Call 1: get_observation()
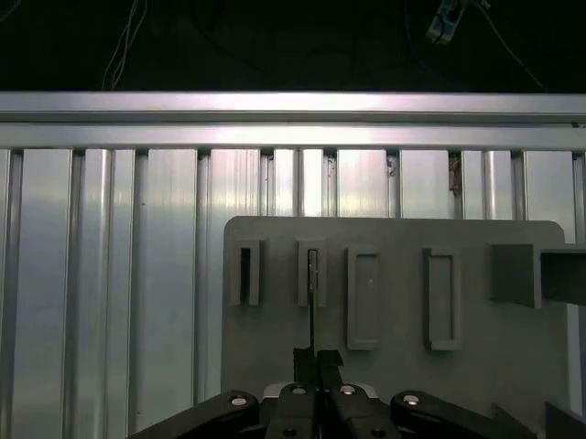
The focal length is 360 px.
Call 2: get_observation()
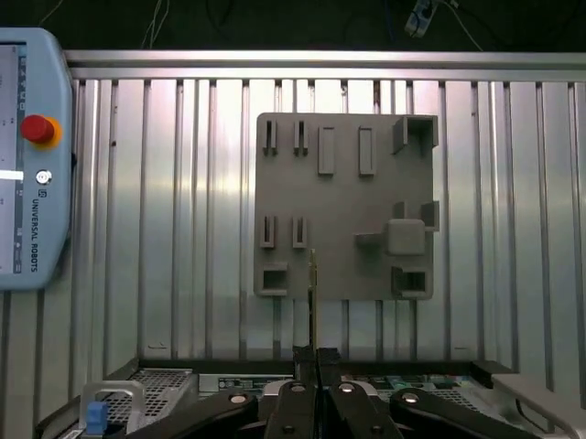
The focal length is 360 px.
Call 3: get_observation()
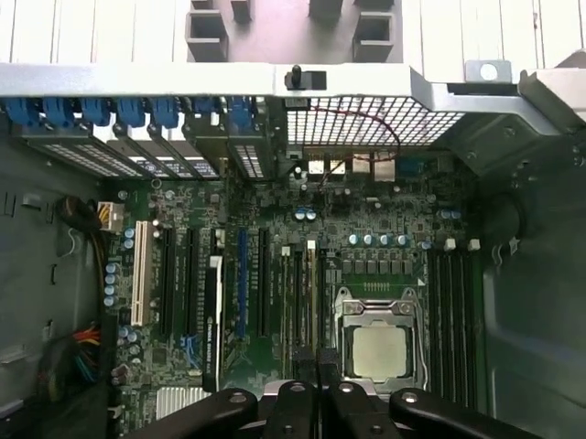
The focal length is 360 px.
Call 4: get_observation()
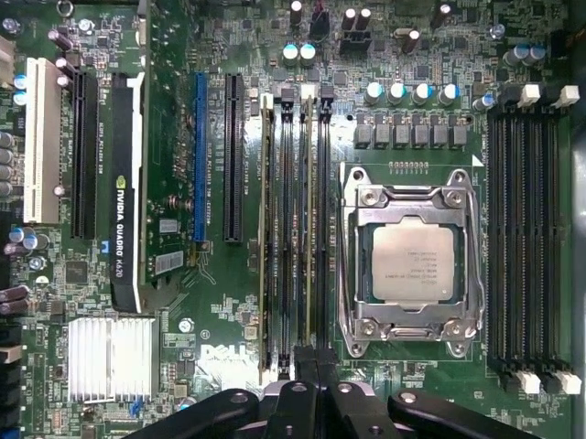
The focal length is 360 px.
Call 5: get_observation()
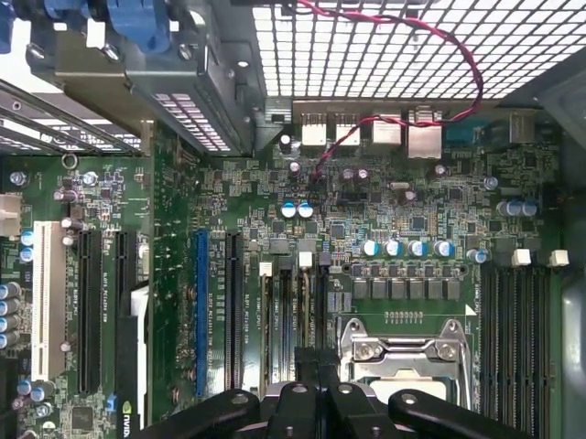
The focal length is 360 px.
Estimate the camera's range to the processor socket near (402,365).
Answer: 19.9 cm.
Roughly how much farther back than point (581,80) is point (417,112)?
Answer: 4.1 cm.
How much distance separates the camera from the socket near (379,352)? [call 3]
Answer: 29.5 cm.
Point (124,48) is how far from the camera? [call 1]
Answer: 109.2 cm.
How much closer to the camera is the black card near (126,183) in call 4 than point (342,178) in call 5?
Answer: 6.8 cm.
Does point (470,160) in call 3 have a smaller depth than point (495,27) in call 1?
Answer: Yes.
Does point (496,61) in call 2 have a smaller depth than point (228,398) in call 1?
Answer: No.
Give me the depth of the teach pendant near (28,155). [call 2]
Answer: 39.7 cm.
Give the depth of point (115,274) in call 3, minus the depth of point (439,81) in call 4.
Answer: 10.5 cm.
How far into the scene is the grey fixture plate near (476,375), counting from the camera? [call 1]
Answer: 21.2 cm.
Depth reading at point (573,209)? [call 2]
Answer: 43.0 cm.
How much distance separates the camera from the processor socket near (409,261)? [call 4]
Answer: 19.1 cm.
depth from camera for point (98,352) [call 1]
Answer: 22.1 cm.
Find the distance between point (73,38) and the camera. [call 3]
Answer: 35.4 cm.
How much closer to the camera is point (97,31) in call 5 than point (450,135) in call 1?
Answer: 13.2 cm.
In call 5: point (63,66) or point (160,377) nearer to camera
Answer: Point (63,66).
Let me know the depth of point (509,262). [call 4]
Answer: 19.6 cm.
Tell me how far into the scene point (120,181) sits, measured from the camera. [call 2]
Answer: 43.0 cm.
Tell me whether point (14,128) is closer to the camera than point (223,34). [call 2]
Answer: Yes.
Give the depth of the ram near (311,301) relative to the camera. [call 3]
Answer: 30.5 cm.
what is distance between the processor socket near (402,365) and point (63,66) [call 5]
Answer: 20.0 cm.
